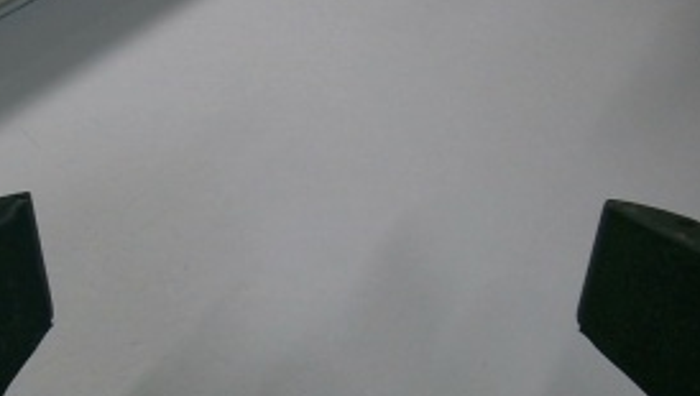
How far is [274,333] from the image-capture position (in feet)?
0.451

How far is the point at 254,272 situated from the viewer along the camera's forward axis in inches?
5.77

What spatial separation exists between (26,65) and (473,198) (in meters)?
0.153

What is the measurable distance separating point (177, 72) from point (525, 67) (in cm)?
12.5

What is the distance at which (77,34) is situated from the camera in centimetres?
19.0

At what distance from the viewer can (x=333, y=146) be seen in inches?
6.98

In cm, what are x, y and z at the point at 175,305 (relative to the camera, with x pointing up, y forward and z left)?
(-2.8, 13.7, 4.5)

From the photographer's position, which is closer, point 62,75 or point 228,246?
point 228,246

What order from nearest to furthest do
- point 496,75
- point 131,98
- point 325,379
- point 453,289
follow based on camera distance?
1. point 325,379
2. point 453,289
3. point 131,98
4. point 496,75

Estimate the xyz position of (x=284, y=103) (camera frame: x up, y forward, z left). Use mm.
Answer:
(31, 186, 22)

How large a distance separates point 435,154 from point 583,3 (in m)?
0.111

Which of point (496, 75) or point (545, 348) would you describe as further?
point (496, 75)

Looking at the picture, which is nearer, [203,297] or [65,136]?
[203,297]

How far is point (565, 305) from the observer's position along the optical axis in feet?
0.515

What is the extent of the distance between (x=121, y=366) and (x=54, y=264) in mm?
35

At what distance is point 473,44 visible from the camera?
21.8 centimetres

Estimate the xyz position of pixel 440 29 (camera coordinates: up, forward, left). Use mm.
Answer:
(64, 220, -33)

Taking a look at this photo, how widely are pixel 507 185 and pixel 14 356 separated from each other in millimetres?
145

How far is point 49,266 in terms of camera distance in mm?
137

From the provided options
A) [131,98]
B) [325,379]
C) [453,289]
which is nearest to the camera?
[325,379]

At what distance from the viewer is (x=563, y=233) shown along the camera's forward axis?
17.2cm

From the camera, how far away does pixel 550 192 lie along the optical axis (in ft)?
0.593
